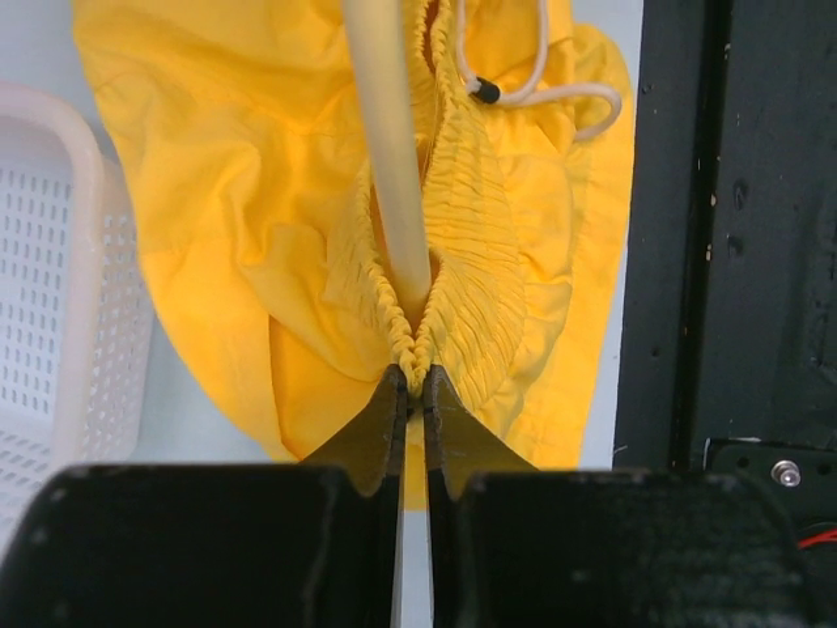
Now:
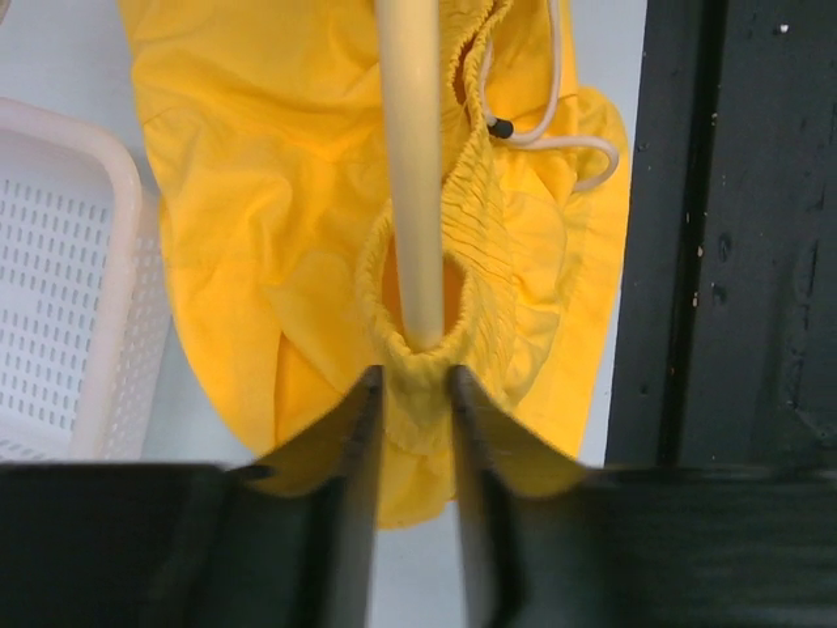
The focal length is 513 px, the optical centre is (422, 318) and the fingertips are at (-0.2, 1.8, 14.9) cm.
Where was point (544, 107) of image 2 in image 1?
[534, 58]
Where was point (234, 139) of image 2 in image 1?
[196, 107]
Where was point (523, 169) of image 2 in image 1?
[524, 126]
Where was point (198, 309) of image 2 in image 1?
[175, 293]
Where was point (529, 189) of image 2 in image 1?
[530, 148]
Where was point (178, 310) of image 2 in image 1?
[154, 296]
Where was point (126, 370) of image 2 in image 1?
[109, 354]
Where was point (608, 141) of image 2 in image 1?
[609, 85]
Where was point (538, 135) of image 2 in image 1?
[529, 90]
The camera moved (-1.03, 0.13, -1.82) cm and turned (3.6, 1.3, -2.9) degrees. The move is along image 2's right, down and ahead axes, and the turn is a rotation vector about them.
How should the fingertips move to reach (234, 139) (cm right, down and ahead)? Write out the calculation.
In image 1: (196, 107)
Lens distortion: small
Corrected for the turn = (196, 107) rotated by (-3.6, -1.3, 2.9) degrees = (198, 131)
Disparity in x = 198 - 234 = -36 px
Pixels from centre = 198 - 422 = -224 px
Depth = (focal length × move right - pixels from centre × move ahead) / disparity = (513 × (-1.03) - (-224) × (-1.82)) / (-36) = (-528.39 - 407.68) / (-36) = -936.07 / (-36) = 26.0 cm
Right of the camera = (x - centre x) × depth / focal length = (234 - 422) × 26.0 / 513 = -9.5 cm
Down from the camera = (y - centre y) × depth / focal length = (139 - 318) × 26.0 / 513 = -9.1 cm
From the fingertips = (right, down, depth) - fingertips = (-9.5, -9.1, 26.0) - (-0.2, 1.8, 14.9) = (-9.3, -10.9, 11.1) cm
If I closed now, would that point be between the fingertips? no
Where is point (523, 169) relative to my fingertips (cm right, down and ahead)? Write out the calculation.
In image 1: (524, 126)
Lens distortion: small
Corrected for the turn = (524, 126) rotated by (-3.6, -1.3, 2.9) degrees = (518, 168)
Disparity in x = 518 - 523 = -5 px, too small to triangulate
Depth ≈ 27.7 cm
Right of the camera = (x - centre x) × depth / focal length = (523 - 422) × 27.7 / 513 = 5.5 cm
Down from the camera = (y - centre y) × depth / focal length = (169 - 318) × 27.7 / 513 = -8.0 cm
From the fingertips = (right, down, depth) - fingertips = (5.5, -8.0, 27.7) - (-0.2, 1.8, 14.9) = (5.7, -9.8, 12.8) cm
If I closed now, would that point be between the fingertips? no
